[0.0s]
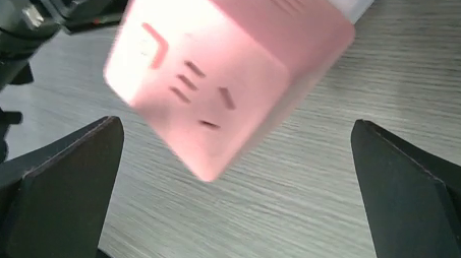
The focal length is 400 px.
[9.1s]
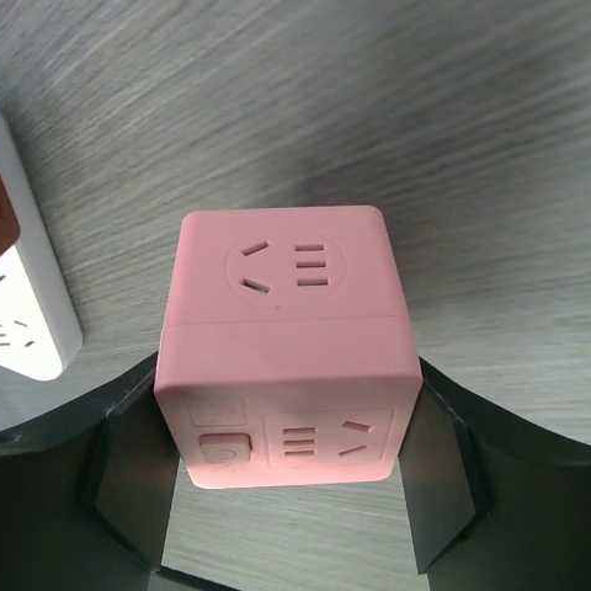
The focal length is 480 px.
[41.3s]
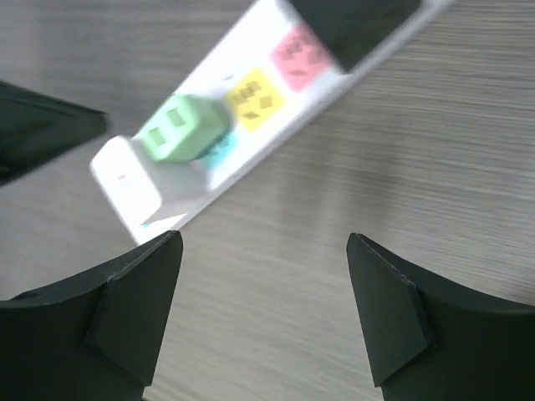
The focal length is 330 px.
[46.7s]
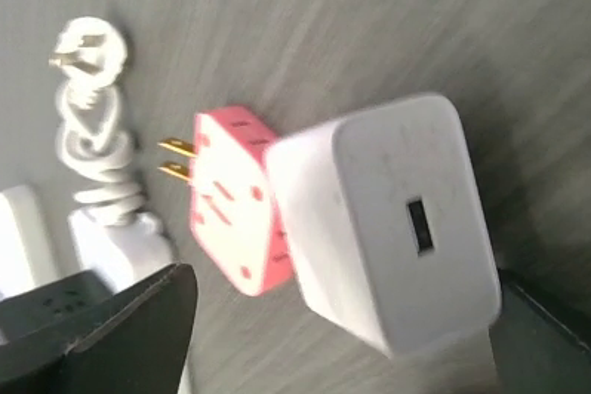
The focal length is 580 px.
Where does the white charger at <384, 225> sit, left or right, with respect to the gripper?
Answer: Right.
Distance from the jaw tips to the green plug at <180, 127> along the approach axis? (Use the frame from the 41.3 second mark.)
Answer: Roughly 7.5 centimetres.
